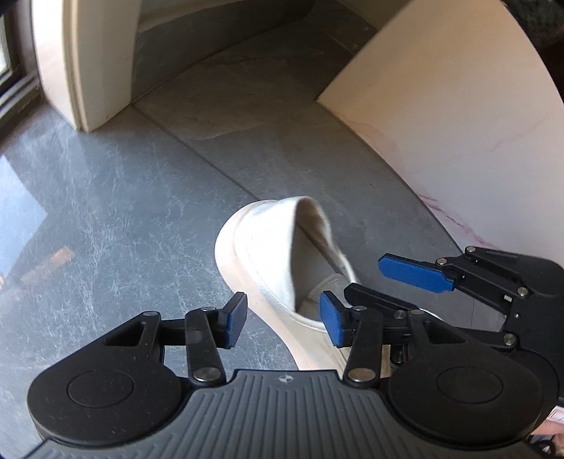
closer to viewer the surface at 414,315 vs the surface at 74,290: surface at 414,315
closer to viewer the surface at 258,196 vs the surface at 303,136: surface at 258,196
closer to viewer the surface at 224,130 vs the surface at 147,221: surface at 147,221
camera-to-surface at 243,116 distance (cm): 28
